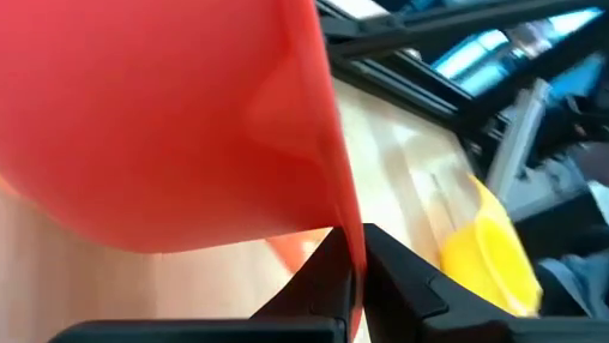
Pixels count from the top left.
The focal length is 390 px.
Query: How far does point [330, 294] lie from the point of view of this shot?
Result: 6.6cm
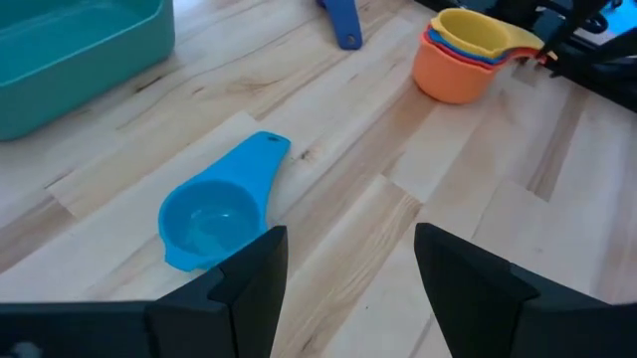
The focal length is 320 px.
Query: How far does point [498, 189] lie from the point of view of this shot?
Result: 27.8cm
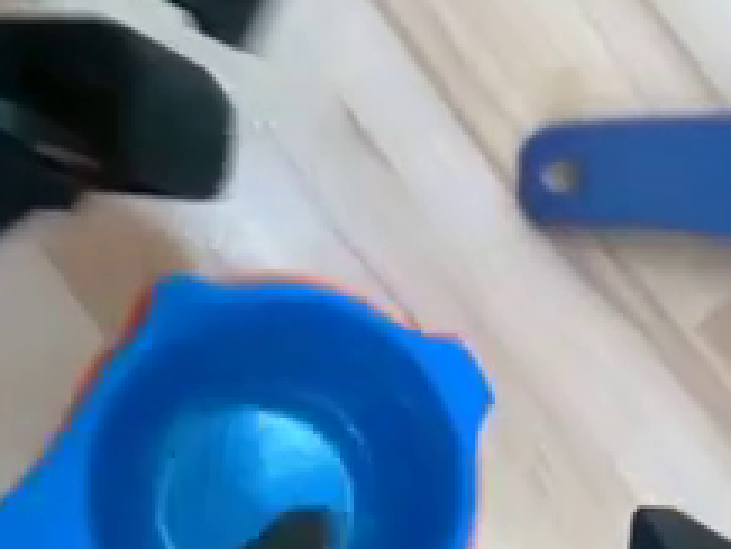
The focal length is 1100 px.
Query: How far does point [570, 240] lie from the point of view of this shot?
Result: 30.1cm
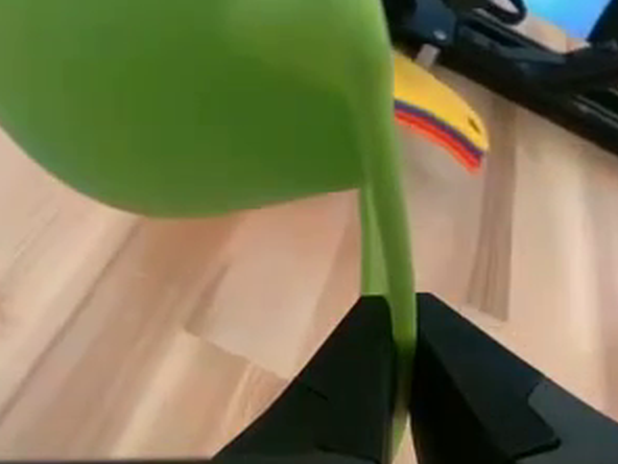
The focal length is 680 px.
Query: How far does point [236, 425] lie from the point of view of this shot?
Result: 22.9cm
